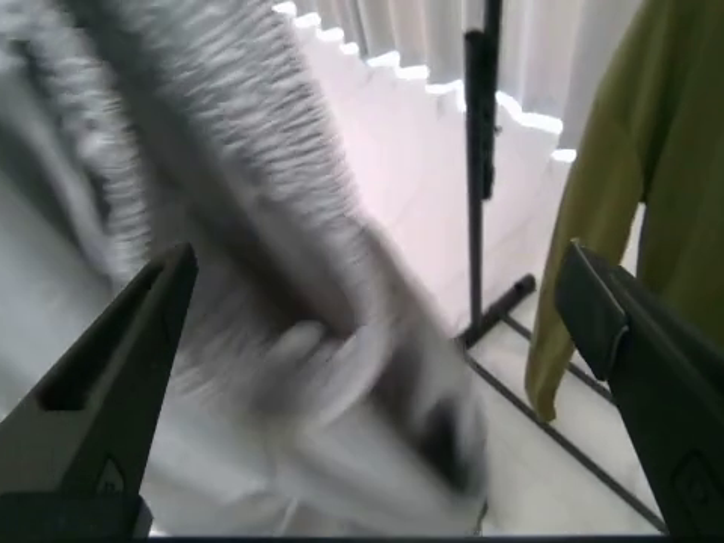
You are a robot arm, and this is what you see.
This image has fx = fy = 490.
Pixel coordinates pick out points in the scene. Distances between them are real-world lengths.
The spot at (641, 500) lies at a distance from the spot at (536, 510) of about 19 cm.
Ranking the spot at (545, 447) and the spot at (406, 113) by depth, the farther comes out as the spot at (406, 113).
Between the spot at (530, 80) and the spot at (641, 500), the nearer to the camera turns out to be the spot at (641, 500).
